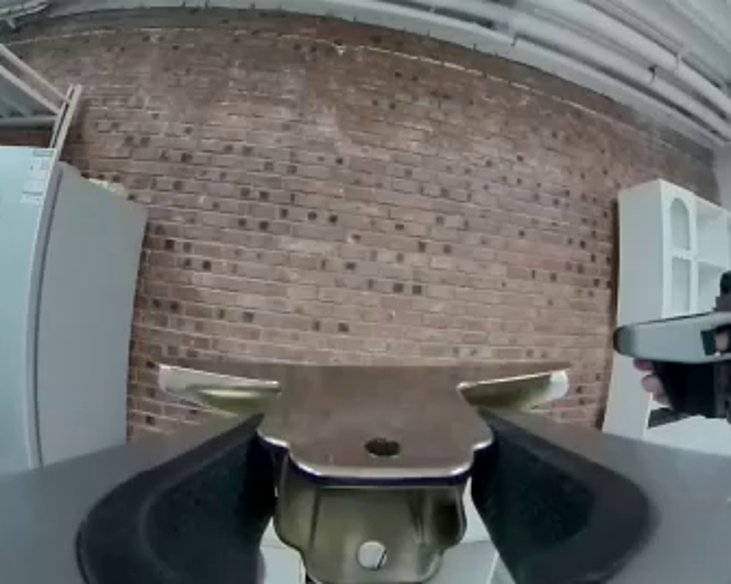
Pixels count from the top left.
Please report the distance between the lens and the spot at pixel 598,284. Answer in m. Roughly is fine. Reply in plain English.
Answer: It's 1.5 meters away.
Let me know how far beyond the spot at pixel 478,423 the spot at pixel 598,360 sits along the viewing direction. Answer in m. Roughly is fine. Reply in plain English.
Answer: By about 1.4 meters.
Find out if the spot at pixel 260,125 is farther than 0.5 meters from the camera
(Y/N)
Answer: Y
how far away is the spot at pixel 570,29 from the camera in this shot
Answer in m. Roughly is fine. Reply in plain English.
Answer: Close to 1.1 meters.
